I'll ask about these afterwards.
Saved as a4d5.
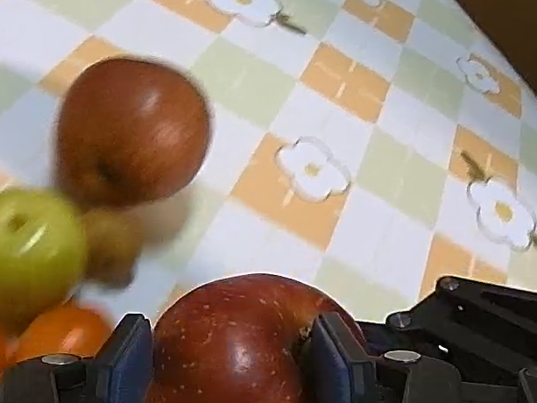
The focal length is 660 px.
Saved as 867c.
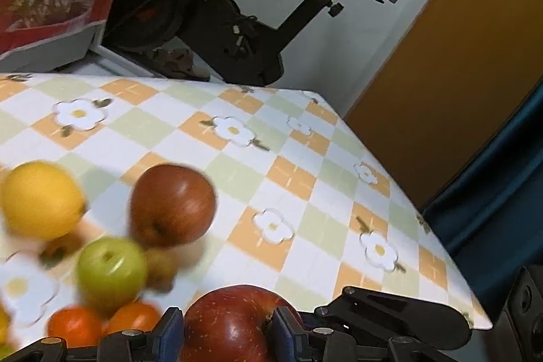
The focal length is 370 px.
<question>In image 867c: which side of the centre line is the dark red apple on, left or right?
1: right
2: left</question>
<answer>2: left</answer>
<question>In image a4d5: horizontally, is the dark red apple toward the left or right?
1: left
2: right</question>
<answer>1: left</answer>
